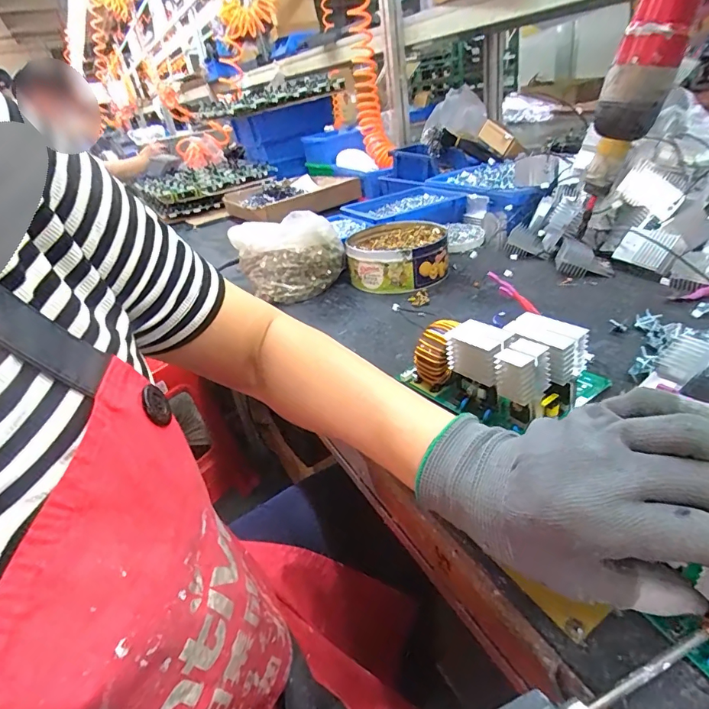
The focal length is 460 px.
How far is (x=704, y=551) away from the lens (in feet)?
0.56

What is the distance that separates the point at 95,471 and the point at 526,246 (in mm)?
656

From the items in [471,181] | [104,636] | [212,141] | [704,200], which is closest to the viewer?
[104,636]

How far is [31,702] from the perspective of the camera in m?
0.15

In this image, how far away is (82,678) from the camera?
169mm

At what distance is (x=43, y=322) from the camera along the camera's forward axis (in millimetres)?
215

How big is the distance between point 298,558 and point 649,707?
0.36 meters

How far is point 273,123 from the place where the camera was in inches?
57.98

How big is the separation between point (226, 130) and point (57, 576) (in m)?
1.92

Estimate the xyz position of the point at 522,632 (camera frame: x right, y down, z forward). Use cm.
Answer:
(9.1, 15.1, 24.8)

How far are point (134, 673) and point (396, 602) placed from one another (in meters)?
0.40

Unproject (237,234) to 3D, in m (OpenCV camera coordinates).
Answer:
(-0.176, -0.179, 0.687)

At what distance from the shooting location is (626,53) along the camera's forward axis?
31.6 cm

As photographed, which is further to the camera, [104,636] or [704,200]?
[704,200]

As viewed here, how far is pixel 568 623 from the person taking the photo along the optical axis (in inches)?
9.50

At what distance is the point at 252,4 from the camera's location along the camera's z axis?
5.717 feet

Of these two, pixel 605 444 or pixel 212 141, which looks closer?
pixel 605 444

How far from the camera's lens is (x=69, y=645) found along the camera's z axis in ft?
0.56

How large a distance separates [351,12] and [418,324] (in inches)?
42.53

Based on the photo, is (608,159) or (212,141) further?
(212,141)

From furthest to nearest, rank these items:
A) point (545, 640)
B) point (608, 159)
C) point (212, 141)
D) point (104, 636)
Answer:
1. point (212, 141)
2. point (608, 159)
3. point (545, 640)
4. point (104, 636)

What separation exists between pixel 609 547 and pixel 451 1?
1205 millimetres

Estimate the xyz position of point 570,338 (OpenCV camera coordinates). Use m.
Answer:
(0.161, -0.012, 0.342)
